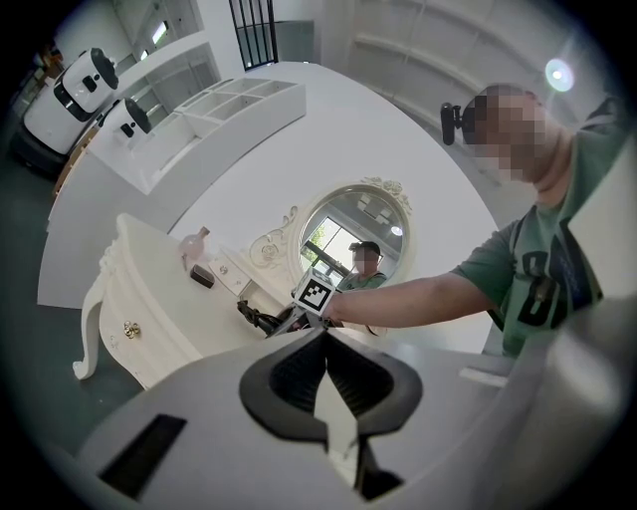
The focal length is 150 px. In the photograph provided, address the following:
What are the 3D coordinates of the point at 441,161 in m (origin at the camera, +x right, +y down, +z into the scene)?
(0.942, -0.724, 0.878)

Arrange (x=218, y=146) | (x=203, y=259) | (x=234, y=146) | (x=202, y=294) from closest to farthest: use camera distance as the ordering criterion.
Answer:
(x=202, y=294) < (x=203, y=259) < (x=218, y=146) < (x=234, y=146)

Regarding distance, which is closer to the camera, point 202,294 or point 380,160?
point 202,294

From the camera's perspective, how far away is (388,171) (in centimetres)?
78.2

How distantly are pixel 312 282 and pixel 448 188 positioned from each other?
113.8 cm

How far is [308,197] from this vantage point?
0.700 metres

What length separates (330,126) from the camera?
0.890 meters

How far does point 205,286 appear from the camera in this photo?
0.338m

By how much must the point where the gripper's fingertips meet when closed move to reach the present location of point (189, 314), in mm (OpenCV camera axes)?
(-242, 54, 97)

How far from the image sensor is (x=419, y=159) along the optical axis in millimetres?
848

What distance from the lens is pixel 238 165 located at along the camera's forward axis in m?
0.760

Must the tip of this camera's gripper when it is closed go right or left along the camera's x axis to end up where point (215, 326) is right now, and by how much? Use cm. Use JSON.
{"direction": "left", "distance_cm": 21.3}

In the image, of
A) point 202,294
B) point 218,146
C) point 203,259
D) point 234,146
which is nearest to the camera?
point 202,294

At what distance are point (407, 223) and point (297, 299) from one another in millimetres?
654

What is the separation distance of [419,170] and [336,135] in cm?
59.6

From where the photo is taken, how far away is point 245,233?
641mm

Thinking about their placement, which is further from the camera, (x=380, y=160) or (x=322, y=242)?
(x=380, y=160)

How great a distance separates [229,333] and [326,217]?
596mm

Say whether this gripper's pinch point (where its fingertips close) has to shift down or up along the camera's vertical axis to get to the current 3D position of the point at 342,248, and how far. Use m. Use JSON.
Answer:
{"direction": "up", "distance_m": 0.079}

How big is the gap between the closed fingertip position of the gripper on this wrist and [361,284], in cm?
54.8

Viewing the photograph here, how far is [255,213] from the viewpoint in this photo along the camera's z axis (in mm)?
670

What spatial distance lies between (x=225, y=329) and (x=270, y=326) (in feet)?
0.321

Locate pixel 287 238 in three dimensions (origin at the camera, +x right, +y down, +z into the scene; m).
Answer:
(-0.142, -0.066, 0.622)

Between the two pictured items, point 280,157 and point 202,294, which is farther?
point 280,157

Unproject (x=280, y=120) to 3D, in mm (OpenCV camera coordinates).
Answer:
(-279, -919, 807)

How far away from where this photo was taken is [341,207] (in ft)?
2.362

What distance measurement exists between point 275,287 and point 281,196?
43.3 centimetres
